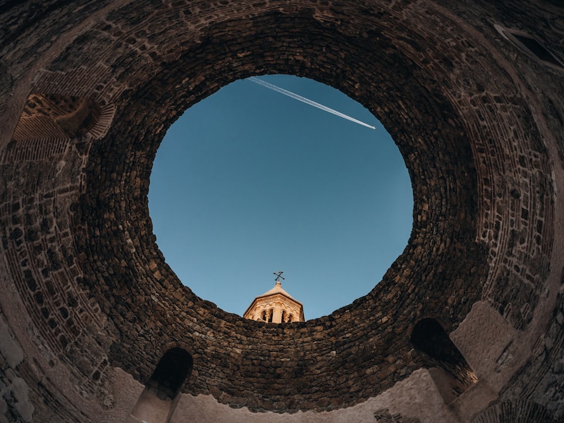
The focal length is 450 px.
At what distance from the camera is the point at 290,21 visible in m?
7.12

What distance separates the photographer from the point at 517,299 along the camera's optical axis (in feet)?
21.0

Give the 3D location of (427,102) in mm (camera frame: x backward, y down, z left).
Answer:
(-7359, -1790, -2396)

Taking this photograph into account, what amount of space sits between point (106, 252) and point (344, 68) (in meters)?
5.18

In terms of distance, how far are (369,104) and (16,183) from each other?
226 inches

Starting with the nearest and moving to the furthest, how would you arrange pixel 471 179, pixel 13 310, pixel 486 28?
pixel 486 28 → pixel 13 310 → pixel 471 179

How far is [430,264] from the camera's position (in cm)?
789

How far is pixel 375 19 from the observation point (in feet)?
21.6

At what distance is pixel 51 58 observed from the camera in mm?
5572

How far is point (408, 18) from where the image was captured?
20.3 ft

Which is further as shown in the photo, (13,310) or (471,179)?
(471,179)

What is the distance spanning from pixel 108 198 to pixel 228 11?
367 centimetres

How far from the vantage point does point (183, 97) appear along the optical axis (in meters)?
7.96

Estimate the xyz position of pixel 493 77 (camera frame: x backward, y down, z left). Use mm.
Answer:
(-5913, -1781, -2798)

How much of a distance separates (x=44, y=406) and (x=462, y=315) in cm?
619

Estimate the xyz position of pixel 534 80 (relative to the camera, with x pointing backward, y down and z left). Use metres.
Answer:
(-5.13, -1.50, -2.91)

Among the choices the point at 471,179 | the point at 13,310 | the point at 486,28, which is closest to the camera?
the point at 486,28

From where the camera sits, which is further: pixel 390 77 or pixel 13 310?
pixel 390 77

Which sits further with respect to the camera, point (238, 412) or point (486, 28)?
point (238, 412)

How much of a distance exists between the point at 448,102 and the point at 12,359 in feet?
23.4

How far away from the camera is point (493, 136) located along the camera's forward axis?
658cm

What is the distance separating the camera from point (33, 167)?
657 centimetres

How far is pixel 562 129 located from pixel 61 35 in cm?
591
